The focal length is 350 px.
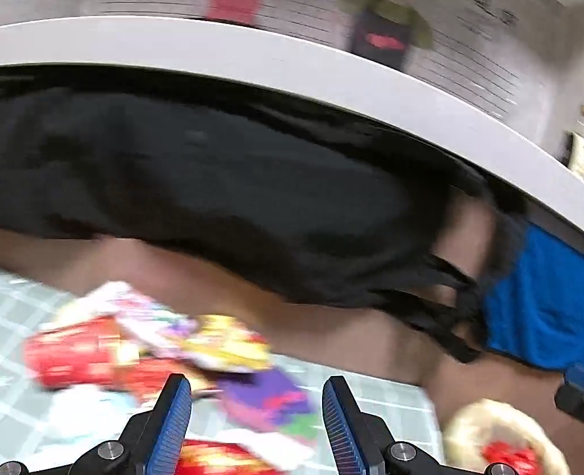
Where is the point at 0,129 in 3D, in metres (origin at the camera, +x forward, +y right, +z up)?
(0.286, -0.323, 0.142)

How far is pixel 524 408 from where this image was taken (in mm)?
439

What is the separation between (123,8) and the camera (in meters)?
0.745

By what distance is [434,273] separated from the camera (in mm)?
351

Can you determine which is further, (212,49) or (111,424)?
(212,49)

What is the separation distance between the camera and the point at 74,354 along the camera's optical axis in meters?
0.230

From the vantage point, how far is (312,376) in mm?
378

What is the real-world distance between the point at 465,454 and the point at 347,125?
37.2cm

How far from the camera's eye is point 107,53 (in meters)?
0.273

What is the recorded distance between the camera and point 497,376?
1.361 feet

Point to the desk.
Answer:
[253, 53]

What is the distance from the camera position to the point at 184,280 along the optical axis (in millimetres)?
375

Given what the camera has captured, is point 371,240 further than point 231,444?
Yes

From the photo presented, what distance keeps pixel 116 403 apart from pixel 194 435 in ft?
0.246

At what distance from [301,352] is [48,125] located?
0.388 metres

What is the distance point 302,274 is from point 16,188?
0.331 metres

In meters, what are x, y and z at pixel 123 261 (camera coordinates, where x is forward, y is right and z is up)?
(0.369, -0.191, -0.023)

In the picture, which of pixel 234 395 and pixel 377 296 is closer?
pixel 234 395
